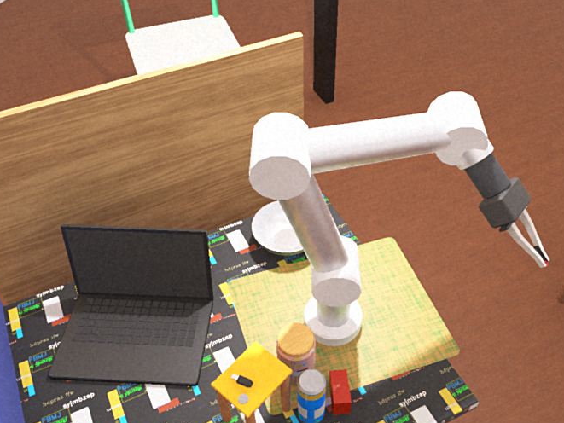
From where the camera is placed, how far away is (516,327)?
208.5cm

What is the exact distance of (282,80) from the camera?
58.31 inches

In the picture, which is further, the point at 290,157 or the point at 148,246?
the point at 148,246

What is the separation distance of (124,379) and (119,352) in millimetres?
65

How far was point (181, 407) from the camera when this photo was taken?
121.5 centimetres

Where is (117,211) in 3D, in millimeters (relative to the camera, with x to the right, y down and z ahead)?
(-417, 1, 1532)

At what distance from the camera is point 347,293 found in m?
1.170

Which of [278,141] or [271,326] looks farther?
[271,326]

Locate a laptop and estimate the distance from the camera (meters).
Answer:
[136, 305], 1.372 meters

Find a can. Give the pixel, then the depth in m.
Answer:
(311, 396), 1.086 m

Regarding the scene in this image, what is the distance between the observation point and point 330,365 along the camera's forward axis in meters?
1.266

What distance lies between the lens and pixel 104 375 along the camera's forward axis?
125.6 cm

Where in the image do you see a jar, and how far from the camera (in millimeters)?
(296, 349), 1152 millimeters

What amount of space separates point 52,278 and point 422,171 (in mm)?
1656

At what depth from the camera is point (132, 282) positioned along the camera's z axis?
136.6cm

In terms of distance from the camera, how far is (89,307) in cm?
137.4

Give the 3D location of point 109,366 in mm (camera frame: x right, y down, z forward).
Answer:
(-362, 325, 1270)

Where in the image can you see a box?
[340, 391]

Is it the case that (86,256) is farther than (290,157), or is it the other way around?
(86,256)

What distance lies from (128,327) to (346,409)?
1.672 ft

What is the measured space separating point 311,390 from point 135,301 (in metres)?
0.504
